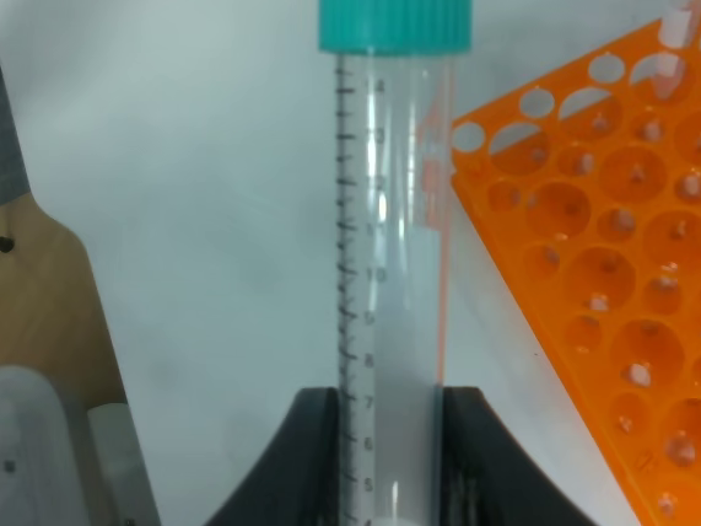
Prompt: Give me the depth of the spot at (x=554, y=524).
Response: Roughly 3.1 in

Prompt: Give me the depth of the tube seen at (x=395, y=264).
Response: Roughly 4.0 in

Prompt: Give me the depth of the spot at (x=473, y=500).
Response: Roughly 3.7 in

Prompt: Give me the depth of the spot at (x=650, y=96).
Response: Roughly 11.5 in

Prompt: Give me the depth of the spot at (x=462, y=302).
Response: Roughly 12.9 in

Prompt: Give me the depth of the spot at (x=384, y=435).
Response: Roughly 4.1 in

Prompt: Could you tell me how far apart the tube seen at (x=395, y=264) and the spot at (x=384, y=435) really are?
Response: Roughly 1.0 in

